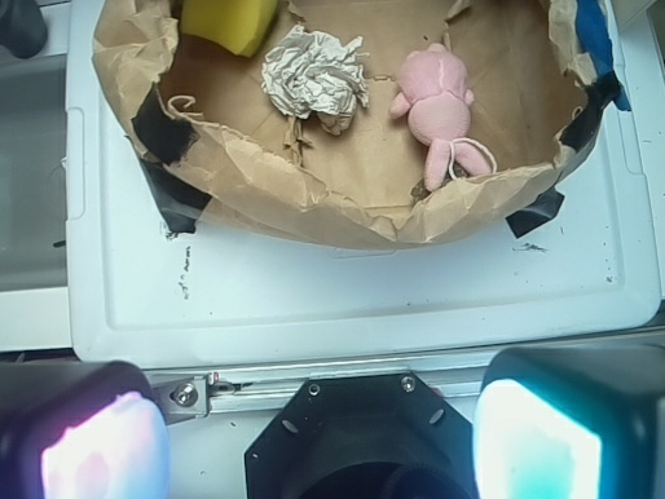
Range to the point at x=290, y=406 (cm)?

27.8 centimeters

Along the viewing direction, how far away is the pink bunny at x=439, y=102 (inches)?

10.0 inches

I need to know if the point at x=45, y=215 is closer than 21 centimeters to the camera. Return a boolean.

False

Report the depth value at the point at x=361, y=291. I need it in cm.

29.5 centimeters

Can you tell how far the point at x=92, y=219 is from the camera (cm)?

29.1 centimeters

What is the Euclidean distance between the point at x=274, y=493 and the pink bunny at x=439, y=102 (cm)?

26.0 centimeters

